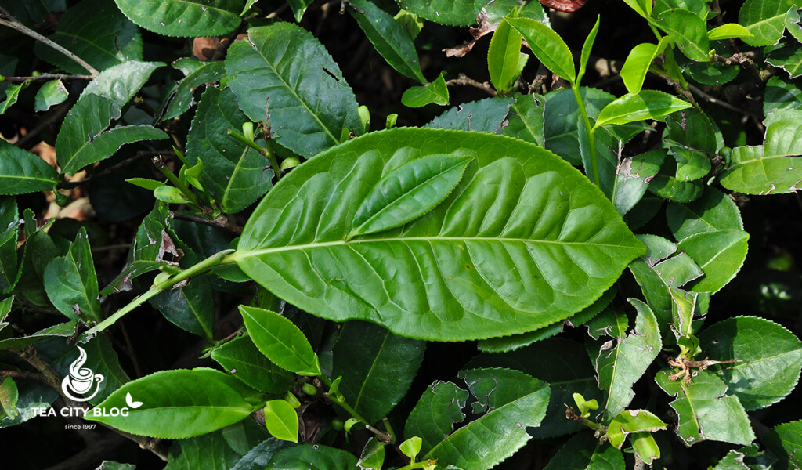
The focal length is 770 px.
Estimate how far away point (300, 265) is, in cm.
28.9
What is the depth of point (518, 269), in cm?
29.1
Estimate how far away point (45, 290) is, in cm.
33.1
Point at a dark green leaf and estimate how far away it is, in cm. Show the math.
Location: (441, 240)
Edges: (242, 237), (640, 244)
Size in the image = √((640 - 242)² + (244 - 237)²) = 398 px
True size ≈ 15.0 cm
Distance from the camera = focal length × true size / size in the image = 770 × 15.0 / 398 = 29.0 cm
